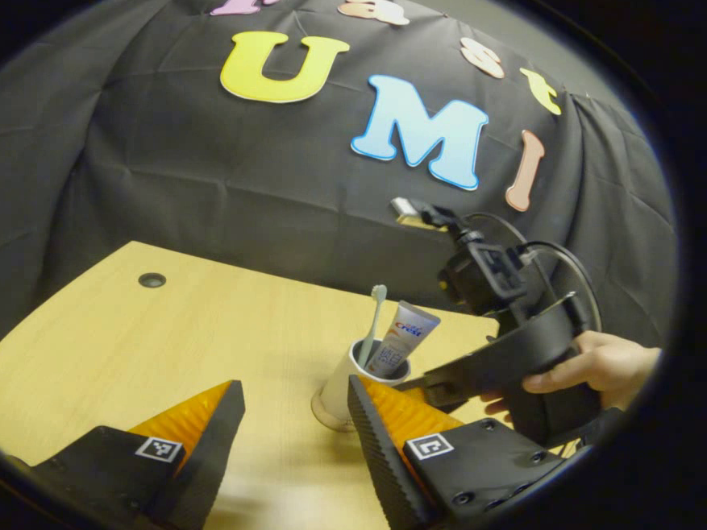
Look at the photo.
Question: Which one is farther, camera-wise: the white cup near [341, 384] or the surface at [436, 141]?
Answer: surface at [436, 141]

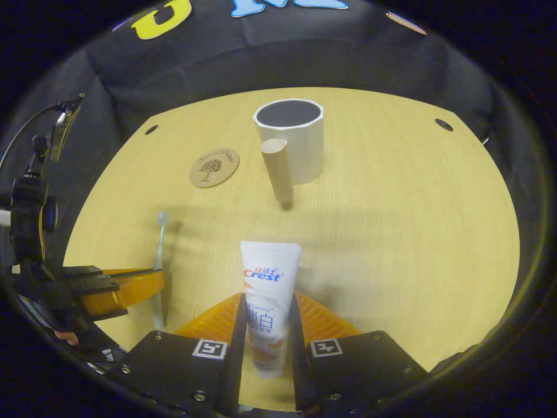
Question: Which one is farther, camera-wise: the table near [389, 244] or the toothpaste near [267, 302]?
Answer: table

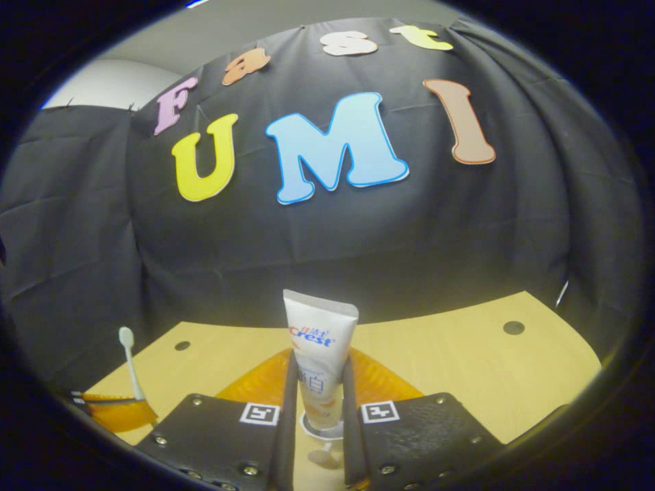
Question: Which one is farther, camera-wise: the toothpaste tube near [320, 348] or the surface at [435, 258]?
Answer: surface at [435, 258]

